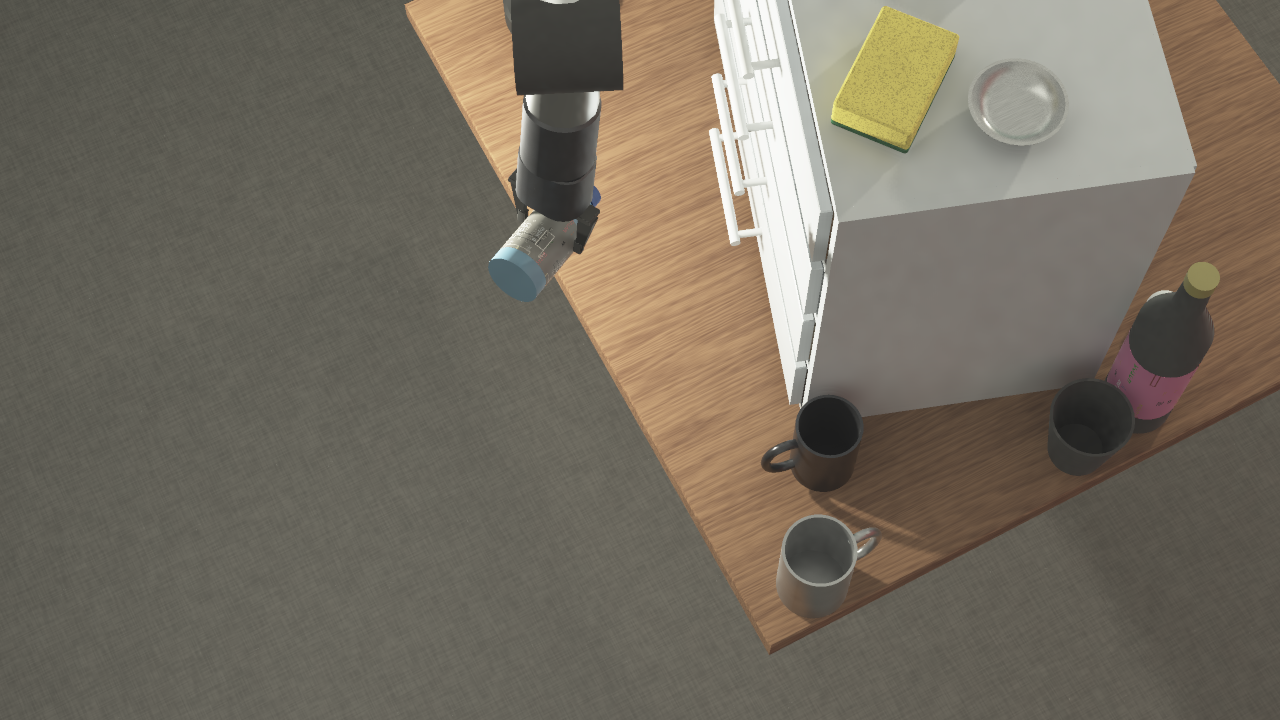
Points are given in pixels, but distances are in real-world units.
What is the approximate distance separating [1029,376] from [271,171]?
5.130 ft

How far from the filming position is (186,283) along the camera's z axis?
3.257 meters

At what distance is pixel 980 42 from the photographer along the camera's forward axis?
1.850 meters

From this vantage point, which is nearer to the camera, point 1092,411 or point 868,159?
point 868,159

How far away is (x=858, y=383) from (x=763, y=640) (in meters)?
0.279

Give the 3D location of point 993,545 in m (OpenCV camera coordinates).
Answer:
(0.522, 0.274, 3.076)

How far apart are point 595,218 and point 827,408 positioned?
420 millimetres

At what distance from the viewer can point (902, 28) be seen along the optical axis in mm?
1816

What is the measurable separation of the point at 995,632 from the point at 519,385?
80.1 centimetres

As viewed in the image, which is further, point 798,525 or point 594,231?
point 594,231

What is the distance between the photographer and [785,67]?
1.879 metres

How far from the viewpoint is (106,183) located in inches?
131.07

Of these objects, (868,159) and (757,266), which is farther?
(757,266)

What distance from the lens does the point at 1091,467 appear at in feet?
7.031

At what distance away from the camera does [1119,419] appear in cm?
214.0

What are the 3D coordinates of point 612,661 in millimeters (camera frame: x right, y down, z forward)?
(-40, 435, 3009)

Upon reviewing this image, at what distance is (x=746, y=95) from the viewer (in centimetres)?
219.0
